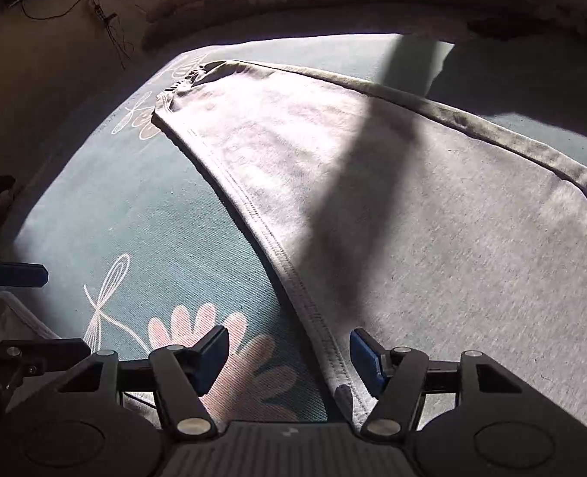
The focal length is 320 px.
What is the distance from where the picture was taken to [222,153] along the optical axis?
0.332 m

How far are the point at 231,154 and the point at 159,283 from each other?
0.153 metres

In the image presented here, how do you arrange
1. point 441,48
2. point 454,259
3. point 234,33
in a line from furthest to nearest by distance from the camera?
1. point 234,33
2. point 441,48
3. point 454,259

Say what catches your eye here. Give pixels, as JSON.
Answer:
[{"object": "pink flower", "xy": [231, 351]}]

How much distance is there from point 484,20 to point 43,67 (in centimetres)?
174.9

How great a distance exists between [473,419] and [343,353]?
12.1 centimetres

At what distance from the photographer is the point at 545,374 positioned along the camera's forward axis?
0.410 ft

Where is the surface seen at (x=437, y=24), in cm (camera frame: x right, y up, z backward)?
(24.5, 37.1, -42.4)

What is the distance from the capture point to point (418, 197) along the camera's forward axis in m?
0.226

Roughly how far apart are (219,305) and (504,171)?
24.3cm

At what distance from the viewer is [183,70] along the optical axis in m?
0.601

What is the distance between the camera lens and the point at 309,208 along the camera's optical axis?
0.252 m

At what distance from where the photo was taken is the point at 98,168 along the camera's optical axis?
0.447 meters

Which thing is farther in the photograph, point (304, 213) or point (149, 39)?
point (149, 39)

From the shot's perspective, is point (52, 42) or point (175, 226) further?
point (52, 42)

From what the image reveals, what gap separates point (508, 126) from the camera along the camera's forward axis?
0.793ft

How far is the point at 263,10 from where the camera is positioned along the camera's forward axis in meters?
0.743

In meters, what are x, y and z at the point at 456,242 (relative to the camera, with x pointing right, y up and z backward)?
(0.107, -0.002, -0.194)
